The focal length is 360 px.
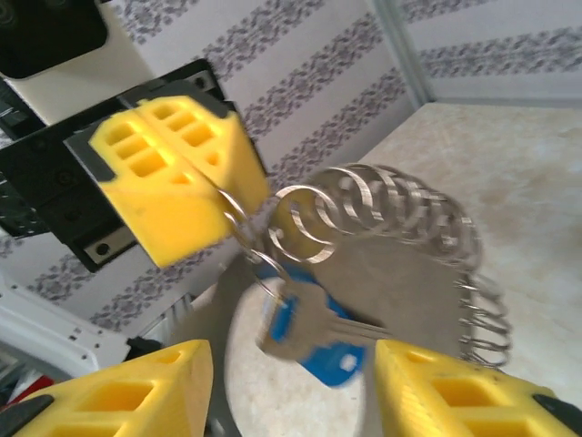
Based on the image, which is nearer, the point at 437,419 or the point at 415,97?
the point at 437,419

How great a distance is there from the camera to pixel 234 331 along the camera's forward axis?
620mm

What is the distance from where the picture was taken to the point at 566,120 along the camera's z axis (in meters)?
0.532

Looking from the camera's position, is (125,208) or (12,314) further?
(12,314)

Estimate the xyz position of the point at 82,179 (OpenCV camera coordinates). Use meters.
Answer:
(-0.087, -0.018, 0.149)

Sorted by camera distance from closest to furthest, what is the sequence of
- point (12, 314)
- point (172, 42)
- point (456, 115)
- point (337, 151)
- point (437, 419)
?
point (437, 419) < point (12, 314) < point (172, 42) < point (456, 115) < point (337, 151)

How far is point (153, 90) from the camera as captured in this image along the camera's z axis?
0.141 meters

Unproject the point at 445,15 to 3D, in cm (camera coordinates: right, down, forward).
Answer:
(29.3, -39.3, 67.5)

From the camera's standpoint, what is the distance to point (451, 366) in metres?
0.074

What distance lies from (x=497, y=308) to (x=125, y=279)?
27.21 inches

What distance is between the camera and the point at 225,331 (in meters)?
0.634

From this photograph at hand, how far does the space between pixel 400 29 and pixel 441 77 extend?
0.459ft

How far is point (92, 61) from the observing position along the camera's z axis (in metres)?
0.139

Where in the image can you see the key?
(314,339)

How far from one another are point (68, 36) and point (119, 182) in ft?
0.218

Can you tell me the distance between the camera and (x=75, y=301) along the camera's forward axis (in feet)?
2.429

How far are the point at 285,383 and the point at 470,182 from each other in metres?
0.408

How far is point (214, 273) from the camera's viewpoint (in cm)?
82.9
